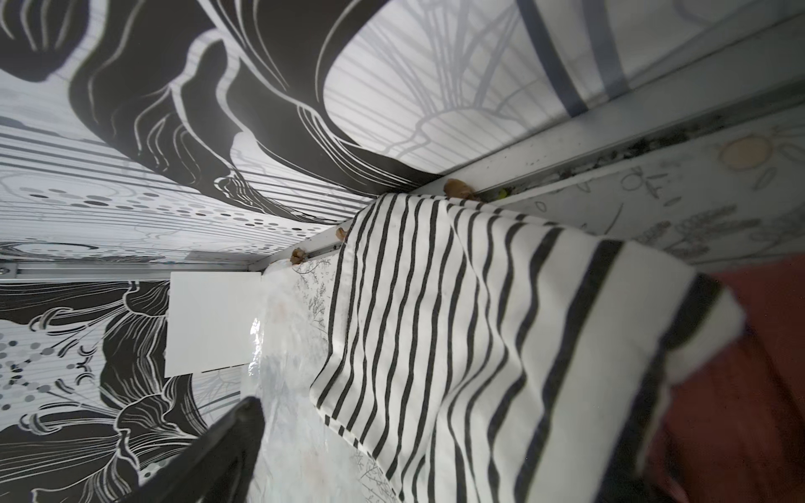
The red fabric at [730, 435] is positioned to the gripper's right.
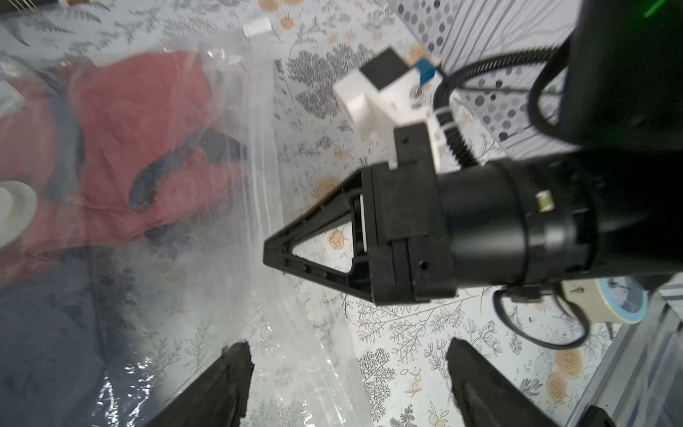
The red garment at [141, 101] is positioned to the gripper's left.
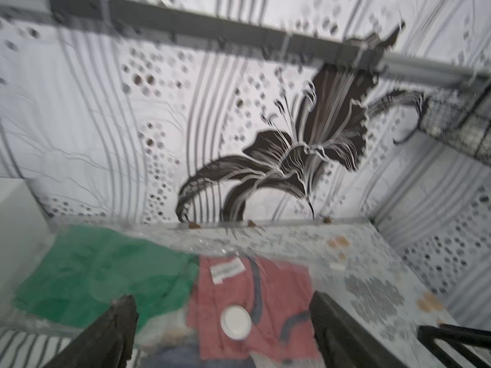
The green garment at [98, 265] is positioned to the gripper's left.
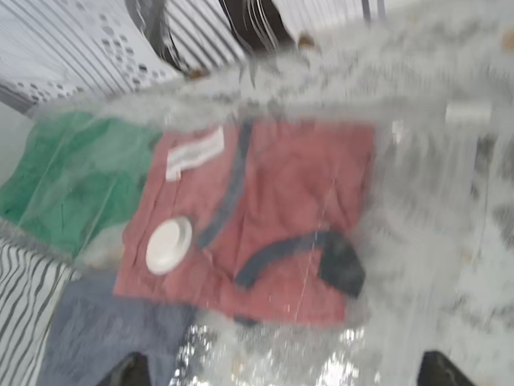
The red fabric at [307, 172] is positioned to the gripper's right.
